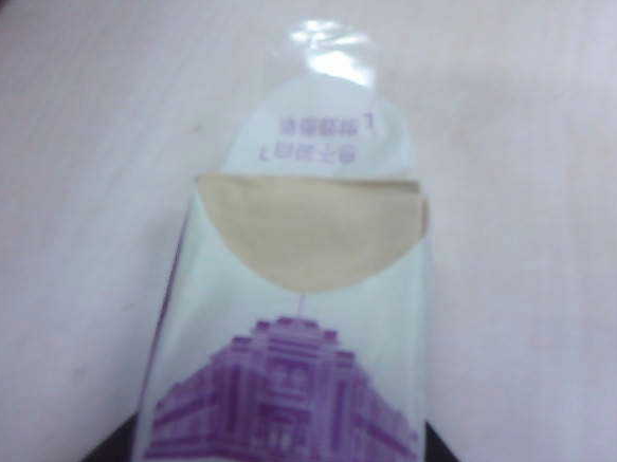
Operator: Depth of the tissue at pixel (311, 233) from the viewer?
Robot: It's 9.6 cm away.
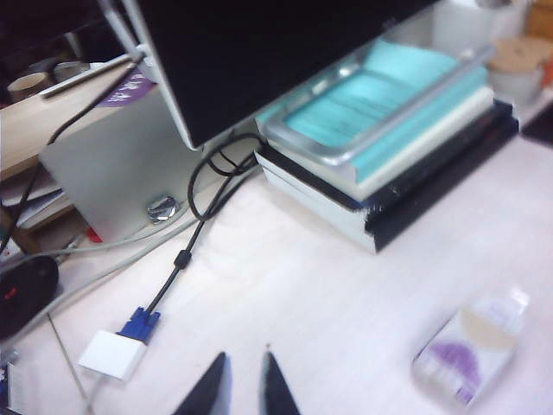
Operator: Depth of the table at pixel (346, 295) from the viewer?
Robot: It's 41.5 cm away.
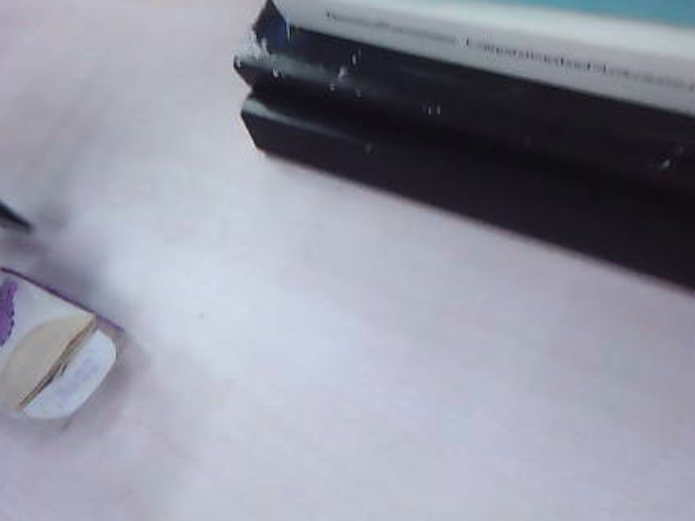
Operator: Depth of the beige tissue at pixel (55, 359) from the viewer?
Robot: It's 31.1 cm away.
